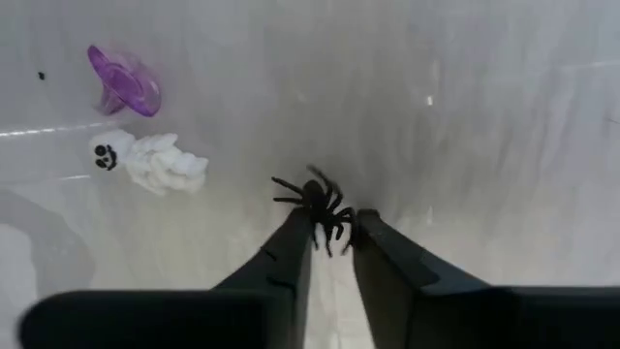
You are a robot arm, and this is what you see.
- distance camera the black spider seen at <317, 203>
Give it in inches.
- Looks like 3.4 in.
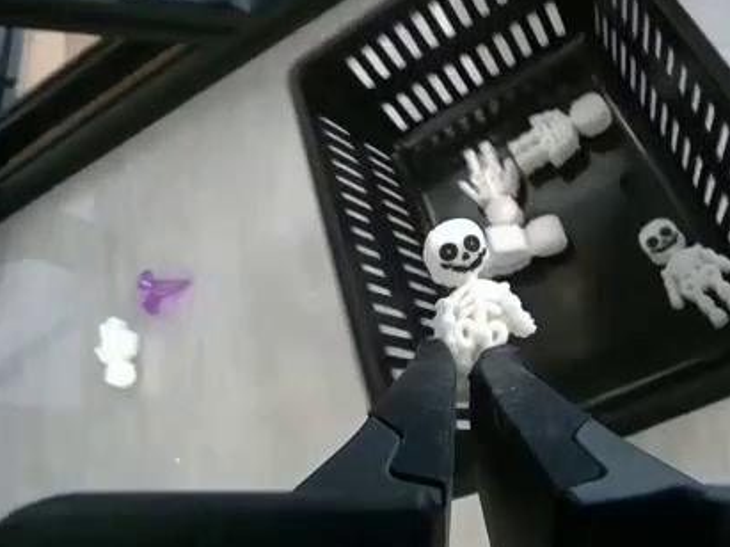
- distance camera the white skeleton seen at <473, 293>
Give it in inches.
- Looks like 4.2 in.
